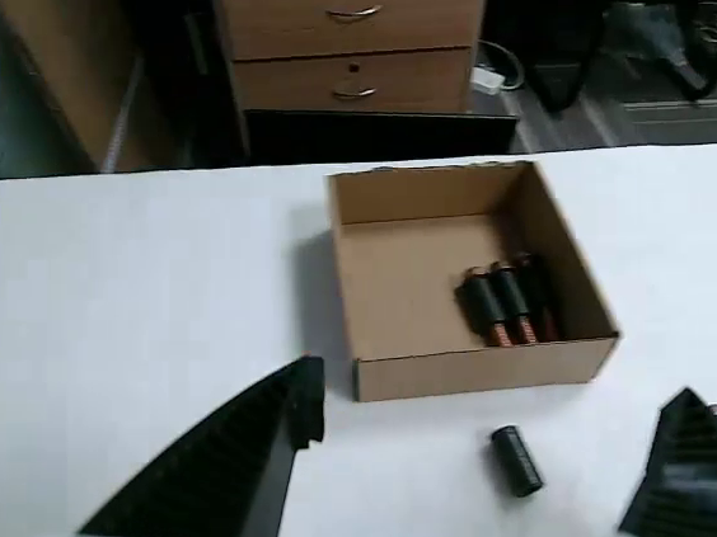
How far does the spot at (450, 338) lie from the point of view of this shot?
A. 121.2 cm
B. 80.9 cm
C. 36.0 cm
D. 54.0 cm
C
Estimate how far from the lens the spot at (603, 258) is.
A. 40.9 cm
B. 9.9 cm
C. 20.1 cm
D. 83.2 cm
A
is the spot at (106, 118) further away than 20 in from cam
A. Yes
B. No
A
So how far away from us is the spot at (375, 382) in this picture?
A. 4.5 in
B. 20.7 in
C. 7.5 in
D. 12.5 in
D
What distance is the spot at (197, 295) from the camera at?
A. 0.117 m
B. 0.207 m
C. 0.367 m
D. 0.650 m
C
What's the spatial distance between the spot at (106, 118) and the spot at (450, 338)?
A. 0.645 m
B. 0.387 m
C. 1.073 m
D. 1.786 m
C
